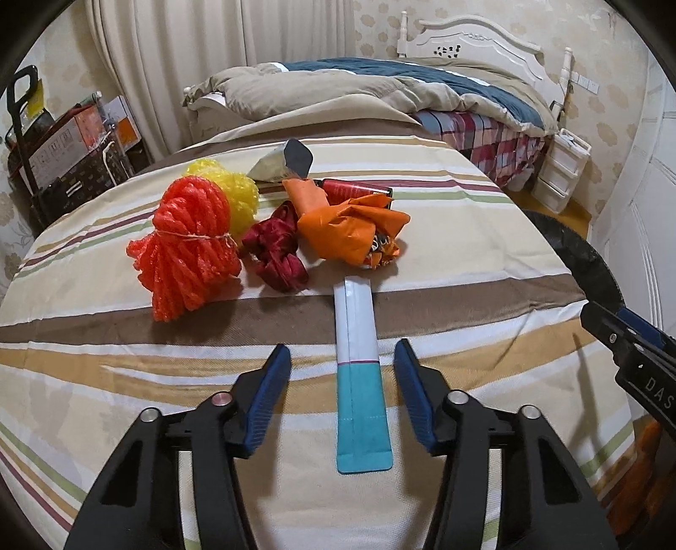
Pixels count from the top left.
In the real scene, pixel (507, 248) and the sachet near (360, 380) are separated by 15.2cm, point to point.
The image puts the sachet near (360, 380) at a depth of 10.8cm.
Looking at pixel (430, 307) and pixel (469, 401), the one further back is pixel (430, 307).
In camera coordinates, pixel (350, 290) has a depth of 13.2cm.
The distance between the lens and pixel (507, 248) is 16.9cm.
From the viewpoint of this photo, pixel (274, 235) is 14.7cm away.
